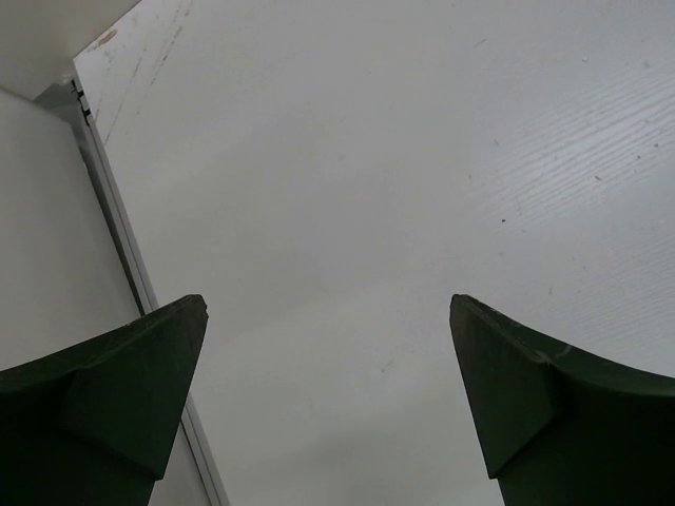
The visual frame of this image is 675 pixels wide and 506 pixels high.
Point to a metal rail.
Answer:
[116,232]

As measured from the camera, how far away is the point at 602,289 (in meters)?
0.30

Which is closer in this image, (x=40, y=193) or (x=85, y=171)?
(x=40, y=193)

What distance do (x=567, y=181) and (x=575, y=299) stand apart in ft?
0.30

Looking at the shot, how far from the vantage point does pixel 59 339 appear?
412mm

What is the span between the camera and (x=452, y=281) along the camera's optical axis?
339mm

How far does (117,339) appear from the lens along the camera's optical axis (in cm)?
10.0

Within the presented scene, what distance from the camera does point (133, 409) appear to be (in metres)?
0.10

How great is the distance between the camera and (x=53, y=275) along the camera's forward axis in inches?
17.38

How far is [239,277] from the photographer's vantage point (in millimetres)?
407

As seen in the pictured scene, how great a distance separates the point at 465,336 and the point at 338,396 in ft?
0.85

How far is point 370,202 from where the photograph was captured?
367mm

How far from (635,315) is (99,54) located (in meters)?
0.61

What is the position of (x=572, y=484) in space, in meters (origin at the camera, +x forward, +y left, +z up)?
(0.074, -0.042, -0.041)

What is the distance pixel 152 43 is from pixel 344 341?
39.6 cm

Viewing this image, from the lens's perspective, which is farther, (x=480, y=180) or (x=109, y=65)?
(x=109, y=65)

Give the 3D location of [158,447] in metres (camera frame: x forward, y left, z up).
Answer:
(0.114, 0.051, -0.053)

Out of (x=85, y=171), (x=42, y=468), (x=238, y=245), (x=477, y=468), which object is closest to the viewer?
(x=42, y=468)
